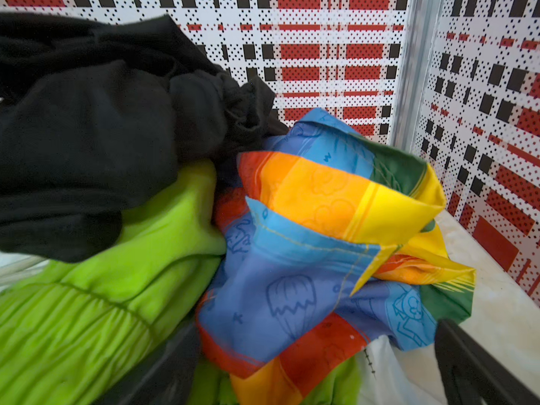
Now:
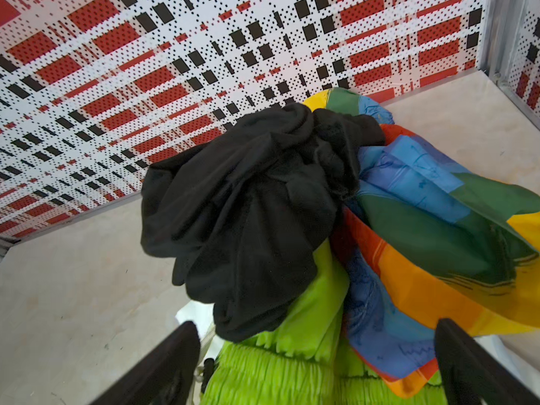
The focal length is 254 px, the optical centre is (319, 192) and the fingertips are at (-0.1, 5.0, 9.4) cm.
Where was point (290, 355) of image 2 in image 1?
[83, 285]
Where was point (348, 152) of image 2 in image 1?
[257, 101]
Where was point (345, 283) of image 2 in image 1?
[217, 243]
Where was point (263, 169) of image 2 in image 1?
[148, 55]
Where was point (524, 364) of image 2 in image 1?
[418, 393]
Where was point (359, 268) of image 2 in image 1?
[241, 234]
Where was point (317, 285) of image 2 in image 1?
[174, 211]
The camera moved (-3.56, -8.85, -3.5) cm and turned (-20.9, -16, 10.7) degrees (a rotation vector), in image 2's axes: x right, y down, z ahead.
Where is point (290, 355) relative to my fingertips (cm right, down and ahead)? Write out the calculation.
Match in image 1: (83, 285)
Lens distortion: small
Without the rotation = (83, 285) rotated by (20.9, 16, -10.7) degrees = (209, 208)
Parallax in y = 208 - 355 = -147 px
Pixels from centre = 208 - 192 = 16 px
Depth = (focal length * move down - pixels from centre * move ahead) / parallax = (254 * (-8.85) - 16 * (-3.5)) / (-147) = (-2247.9 - (-56)) / (-147) = -2191.9 / (-147) = 14.9 cm
Right of the camera: about -1.7 cm
Down from the camera: about 9.0 cm
Offset = (right, down, depth) - fingertips = (-1.7, 9.0, 14.9) - (-0.1, 5.0, 9.4) = (-1.6, 4.0, 5.5) cm
Would closing now pinch that exact spot? no
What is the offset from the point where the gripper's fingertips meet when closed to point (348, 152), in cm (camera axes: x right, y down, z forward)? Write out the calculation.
Match in image 1: (257, 101)
Lens distortion: small
Without the rotation = (257, 101) rotated by (20.9, 16, -10.7) degrees = (296, -8)
Parallax in y = -8 - 152 = -160 px
Pixels from centre = -8 - 192 = -200 px
Depth = (focal length * move down - pixels from centre * move ahead) / parallax = (254 * (-8.85) - (-200) * (-3.5)) / (-160) = (-2247.9 - 700) / (-160) = -2947.9 / (-160) = 18.4 cm
Right of the camera: about 2.1 cm
Down from the camera: about -2.7 cm
Offset = (right, down, depth) - fingertips = (2.1, -2.7, 18.4) - (-0.1, 5.0, 9.4) = (2.2, -7.7, 9.0) cm
Would closing now pinch that exact spot? no
